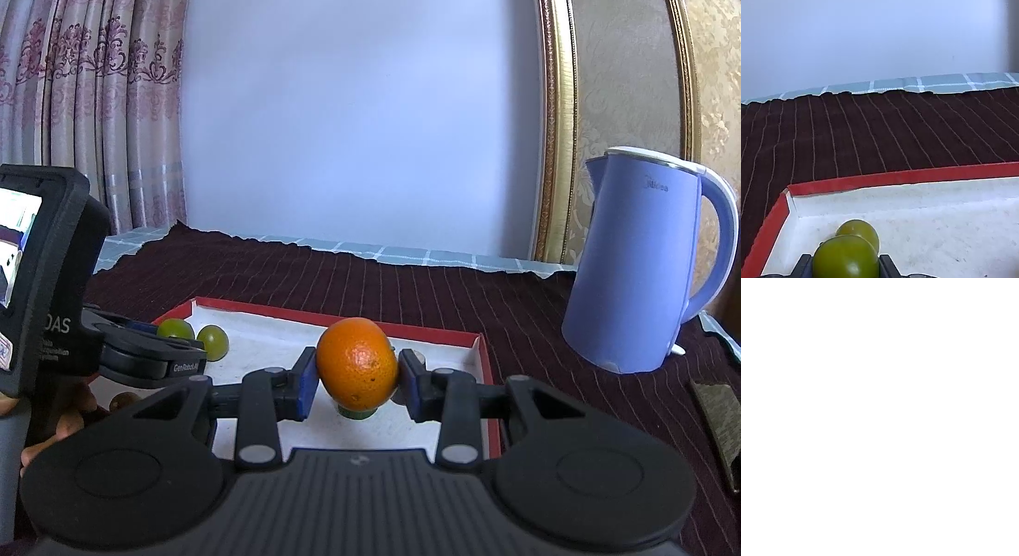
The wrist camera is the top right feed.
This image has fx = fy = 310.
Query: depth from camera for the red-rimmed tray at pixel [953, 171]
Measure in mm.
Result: Around 244 mm.
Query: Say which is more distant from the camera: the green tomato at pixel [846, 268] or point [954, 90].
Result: Point [954, 90].
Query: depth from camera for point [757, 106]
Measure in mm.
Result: Around 549 mm.
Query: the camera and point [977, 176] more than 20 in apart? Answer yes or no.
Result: No.
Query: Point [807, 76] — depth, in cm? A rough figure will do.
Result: Around 88 cm.
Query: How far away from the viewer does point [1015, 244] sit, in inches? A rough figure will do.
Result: Around 8 in.
